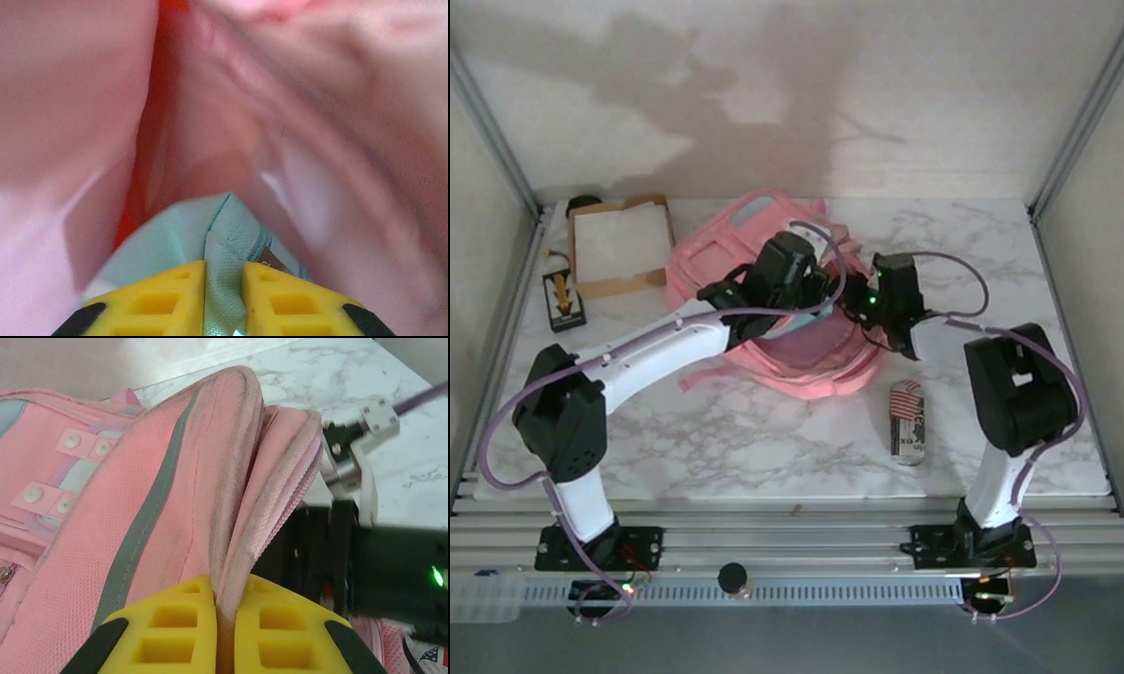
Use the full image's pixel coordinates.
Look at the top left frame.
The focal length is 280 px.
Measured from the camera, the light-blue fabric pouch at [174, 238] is 9.8 centimeters away.
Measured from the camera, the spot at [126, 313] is 6.1 centimeters away.
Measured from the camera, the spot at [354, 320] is 5.8 centimeters away.
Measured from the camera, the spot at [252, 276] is 7.9 centimeters away.
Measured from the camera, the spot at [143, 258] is 9.7 centimeters away.
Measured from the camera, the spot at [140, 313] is 6.9 centimeters away.
